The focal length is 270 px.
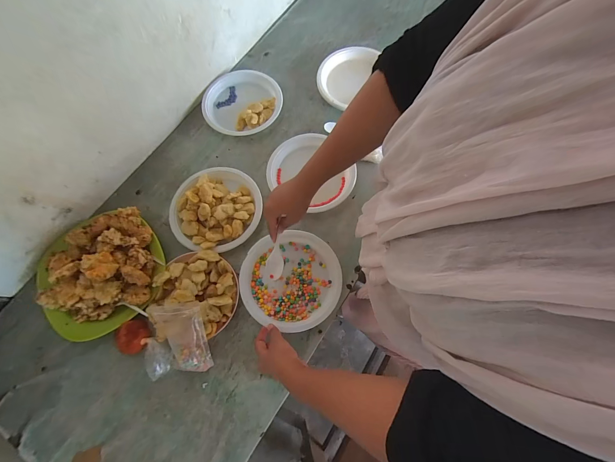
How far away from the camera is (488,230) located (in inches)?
6.89

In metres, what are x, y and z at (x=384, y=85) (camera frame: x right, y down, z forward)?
(0.101, -0.190, 0.358)

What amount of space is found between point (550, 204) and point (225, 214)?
1.799 ft

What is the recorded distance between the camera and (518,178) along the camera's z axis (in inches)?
5.94

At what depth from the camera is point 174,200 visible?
631 millimetres

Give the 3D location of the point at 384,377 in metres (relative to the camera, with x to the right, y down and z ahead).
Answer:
(0.095, 0.181, 0.337)

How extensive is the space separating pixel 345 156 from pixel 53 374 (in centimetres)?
69.6

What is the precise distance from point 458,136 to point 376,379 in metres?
0.29

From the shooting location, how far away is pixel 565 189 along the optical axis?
13.8 centimetres

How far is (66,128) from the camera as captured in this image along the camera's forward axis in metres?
0.50

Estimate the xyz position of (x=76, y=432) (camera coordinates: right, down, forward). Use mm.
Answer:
(-425, 371, 503)

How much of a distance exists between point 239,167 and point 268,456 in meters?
1.12

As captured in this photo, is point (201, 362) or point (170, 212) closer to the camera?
point (201, 362)

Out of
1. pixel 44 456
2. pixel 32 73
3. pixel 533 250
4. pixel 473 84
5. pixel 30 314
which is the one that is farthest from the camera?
pixel 30 314

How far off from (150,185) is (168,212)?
0.292ft

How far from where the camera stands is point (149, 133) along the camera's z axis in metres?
0.65

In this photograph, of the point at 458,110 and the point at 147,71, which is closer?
the point at 458,110

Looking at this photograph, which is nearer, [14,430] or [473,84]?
[473,84]

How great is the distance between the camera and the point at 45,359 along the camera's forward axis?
0.55 metres

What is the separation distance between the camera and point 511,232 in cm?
16.5

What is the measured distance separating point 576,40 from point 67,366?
2.686ft

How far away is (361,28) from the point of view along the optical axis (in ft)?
2.68

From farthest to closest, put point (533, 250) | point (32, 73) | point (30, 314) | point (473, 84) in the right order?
point (30, 314)
point (32, 73)
point (473, 84)
point (533, 250)
